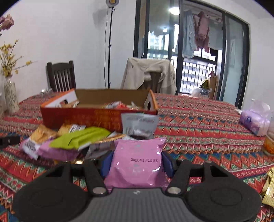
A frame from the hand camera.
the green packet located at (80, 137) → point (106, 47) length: 1753 mm
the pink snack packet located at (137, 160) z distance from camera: 117 mm
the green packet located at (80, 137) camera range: 206 mm
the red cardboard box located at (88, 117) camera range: 293 mm
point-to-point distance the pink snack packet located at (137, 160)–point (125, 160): 12 mm
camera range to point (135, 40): 1720 mm
